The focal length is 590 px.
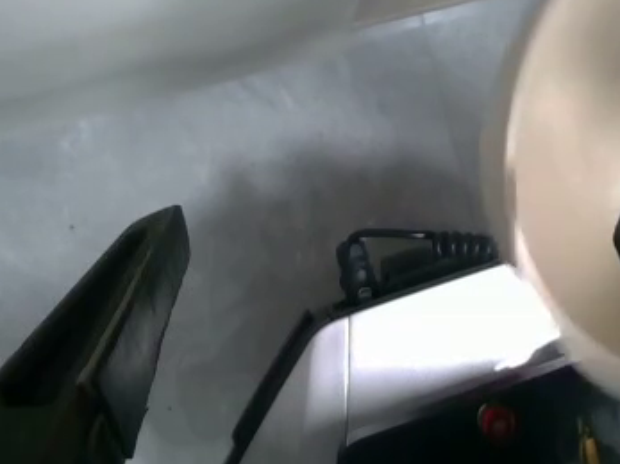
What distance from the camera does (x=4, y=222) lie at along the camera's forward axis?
63.5 centimetres

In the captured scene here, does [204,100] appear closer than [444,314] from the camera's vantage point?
No

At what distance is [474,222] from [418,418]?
0.983ft

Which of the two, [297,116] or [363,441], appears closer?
[363,441]

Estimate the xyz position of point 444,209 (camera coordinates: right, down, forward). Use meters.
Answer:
(0.155, -0.026, 0.666)

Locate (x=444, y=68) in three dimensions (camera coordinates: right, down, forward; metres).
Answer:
(0.151, -0.184, 0.653)

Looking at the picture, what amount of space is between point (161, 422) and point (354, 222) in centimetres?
31.2

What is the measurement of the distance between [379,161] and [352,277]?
23.2 centimetres

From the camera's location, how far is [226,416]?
66.8cm

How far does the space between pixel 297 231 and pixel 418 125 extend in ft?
0.594

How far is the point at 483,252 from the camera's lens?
0.435 meters

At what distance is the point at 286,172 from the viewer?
65.1 cm

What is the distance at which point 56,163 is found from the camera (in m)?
0.631

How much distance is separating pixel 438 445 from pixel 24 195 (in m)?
0.482

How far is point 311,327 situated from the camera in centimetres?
43.8

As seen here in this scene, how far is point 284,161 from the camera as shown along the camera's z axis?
650 millimetres

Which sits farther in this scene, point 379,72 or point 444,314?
point 379,72

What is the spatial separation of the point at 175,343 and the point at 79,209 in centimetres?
17.5

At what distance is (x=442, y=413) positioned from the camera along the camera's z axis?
1.444 feet

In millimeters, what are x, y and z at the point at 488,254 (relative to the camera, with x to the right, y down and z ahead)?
(136, 17, 435)

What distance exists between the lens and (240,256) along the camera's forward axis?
65.5 cm
